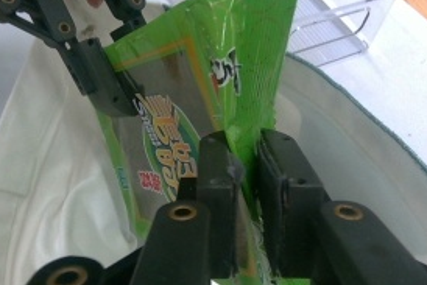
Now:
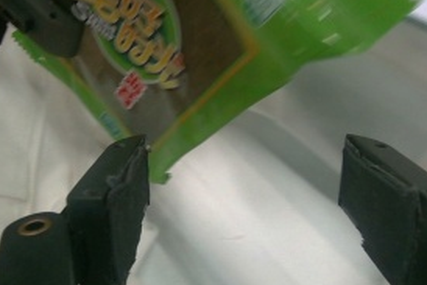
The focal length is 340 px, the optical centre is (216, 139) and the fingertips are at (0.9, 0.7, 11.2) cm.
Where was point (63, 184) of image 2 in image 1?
[60, 183]
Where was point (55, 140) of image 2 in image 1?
[65, 139]
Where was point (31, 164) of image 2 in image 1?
[38, 162]
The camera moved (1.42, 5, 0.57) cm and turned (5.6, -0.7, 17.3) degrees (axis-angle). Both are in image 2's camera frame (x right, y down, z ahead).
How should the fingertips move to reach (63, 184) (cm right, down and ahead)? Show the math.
Same point in image 1: (60, 183)
Lens distortion: small
Without the rotation = (60, 183) rotated by (-5.6, 0.7, -17.3) degrees = (87, 262)
Shift in y = 262 − 184 = 78 px
Pixels from centre = 262 − 139 = 123 px
Depth = (focal length × move down − pixels from centre × move ahead) ÷ shift = (340 × 5 − 123 × 0.57) ÷ 78 = (1700 − 70.11) ÷ 78 = 1629.89 ÷ 78 = 20.9 cm
Right of the camera = (x − centre x) × depth ÷ focal length = (63 − 216) × 20.9 ÷ 340 = -9.4 cm
Down from the camera = (y − centre y) × depth ÷ focal length = (184 − 139) × 20.9 ÷ 340 = 2.8 cm
From the fingertips = (right, down, depth) − fingertips = (-9.4, 2.8, 20.9) − (0.9, 0.7, 11.2) = (-10.3, 2.1, 9.7) cm
Between the fingers? no
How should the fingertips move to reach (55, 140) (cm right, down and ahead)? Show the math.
Same point in image 1: (65, 139)
Lens distortion: small
Without the rotation = (65, 139) rotated by (-5.6, 0.7, -17.3) degrees = (80, 216)
Shift in y = 216 − 140 = 76 px
Pixels from centre = 216 − 139 = 77 px
Depth = (focal length × move down − pixels from centre × move ahead) ÷ shift = (340 × 5 − 77 × 0.57) ÷ 76 = (1700 − 43.89) ÷ 76 = 1656.11 ÷ 76 = 21.8 cm
Right of the camera = (x − centre x) × depth ÷ focal length = (55 − 216) × 21.8 ÷ 340 = -10.3 cm
Down from the camera = (y − centre y) × depth ÷ focal length = (140 − 139) × 21.8 ÷ 340 = 0.1 cm
From the fingertips = (right, down, depth) − fingertips = (-10.3, 0.1, 21.8) − (0.9, 0.7, 11.2) = (-11.2, -0.6, 10.6) cm
Between the fingers? no
